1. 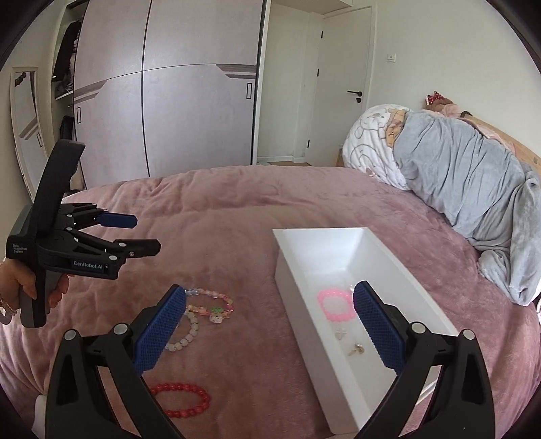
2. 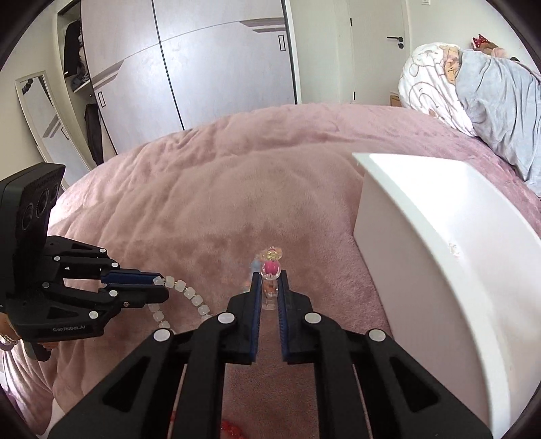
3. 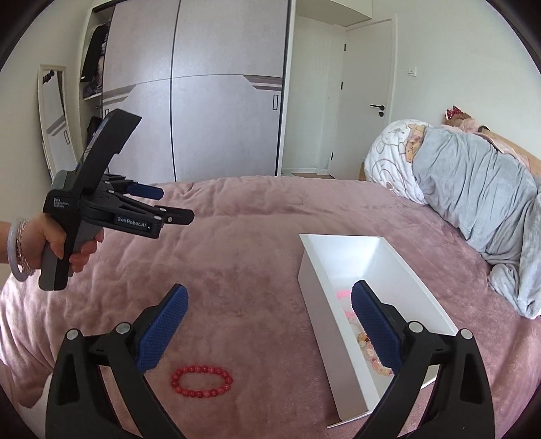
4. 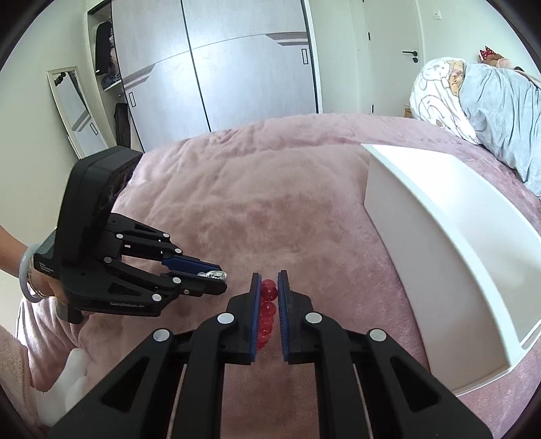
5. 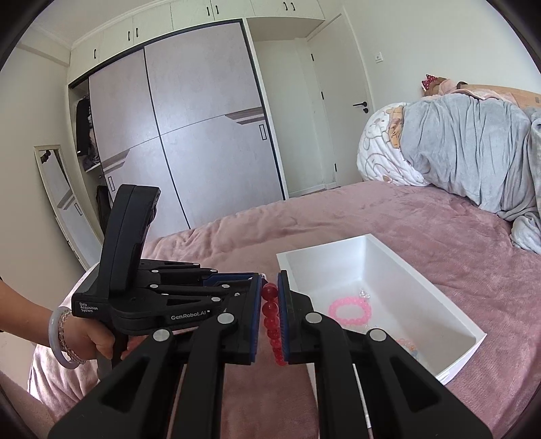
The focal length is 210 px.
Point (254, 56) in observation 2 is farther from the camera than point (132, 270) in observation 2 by 97.9 cm.
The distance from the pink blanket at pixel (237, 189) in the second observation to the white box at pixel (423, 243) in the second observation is 23.7 cm.
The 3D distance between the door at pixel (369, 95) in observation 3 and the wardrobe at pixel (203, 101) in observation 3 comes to 160.4 cm.
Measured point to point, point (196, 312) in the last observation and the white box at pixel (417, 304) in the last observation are 26.8 cm apart.
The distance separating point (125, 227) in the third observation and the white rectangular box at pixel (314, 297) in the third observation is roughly 25.8 cm.
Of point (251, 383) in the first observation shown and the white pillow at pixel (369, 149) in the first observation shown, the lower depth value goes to point (251, 383) in the first observation shown.
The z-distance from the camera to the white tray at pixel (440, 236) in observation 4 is 11.2 cm.
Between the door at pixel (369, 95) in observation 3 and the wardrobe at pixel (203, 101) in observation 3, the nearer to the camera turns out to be the wardrobe.
